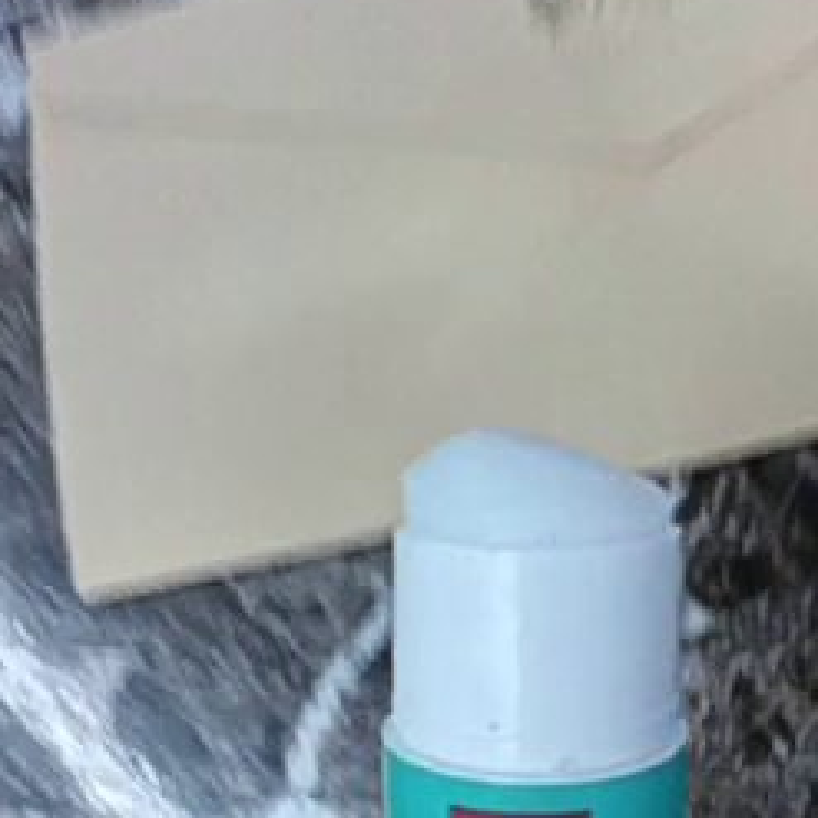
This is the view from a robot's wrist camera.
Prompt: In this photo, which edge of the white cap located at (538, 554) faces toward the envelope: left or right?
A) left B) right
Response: B

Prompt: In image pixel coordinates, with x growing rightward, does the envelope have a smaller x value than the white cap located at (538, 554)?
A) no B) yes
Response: A

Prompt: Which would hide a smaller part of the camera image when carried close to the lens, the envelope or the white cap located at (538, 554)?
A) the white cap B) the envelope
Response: A

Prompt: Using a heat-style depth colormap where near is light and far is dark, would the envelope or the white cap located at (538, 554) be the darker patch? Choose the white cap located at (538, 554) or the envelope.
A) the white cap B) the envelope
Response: B

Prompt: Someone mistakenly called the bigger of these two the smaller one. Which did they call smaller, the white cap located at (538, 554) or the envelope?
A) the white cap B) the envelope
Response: B

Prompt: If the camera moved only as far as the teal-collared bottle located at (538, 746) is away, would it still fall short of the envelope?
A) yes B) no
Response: A

